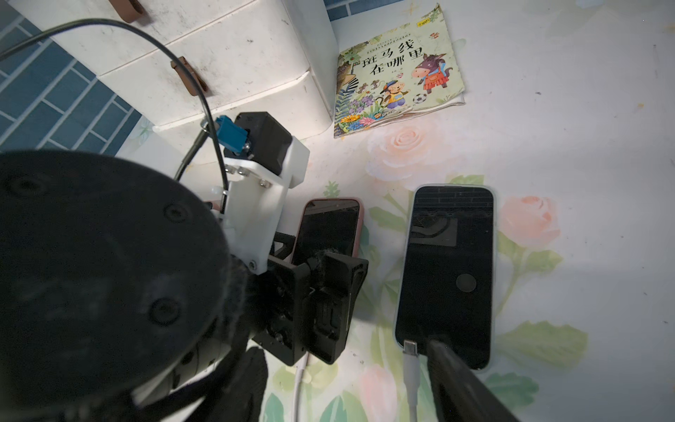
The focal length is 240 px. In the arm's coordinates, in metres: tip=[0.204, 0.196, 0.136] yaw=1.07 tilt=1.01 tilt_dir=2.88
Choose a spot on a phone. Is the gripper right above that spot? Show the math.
Phone: at (446, 283)
Where the gripper would land: (395, 357)
Gap right in the image ≈ 0.050 m
Gap up in the image ≈ 0.052 m
Image right, in the arm's axes = (cos(yaw), sin(yaw)) = (cos(1.07), sin(1.07)) = (0.480, 0.877)
Image up, in the arm's axes = (-sin(yaw), cos(yaw)) = (-0.877, 0.480)
Move = gap right × image right + gap up × image up = 0.050 × (0.480, 0.877) + 0.052 × (-0.877, 0.480) = (-0.022, 0.069) m
Target = tip + move = (0.204, 0.196) + (-0.022, 0.069) = (0.182, 0.265) m
Distance to move = √((-0.022)² + 0.069²) = 0.072 m
Lined up (within 0.02 m)? 0.072 ≥ 0.02, so no
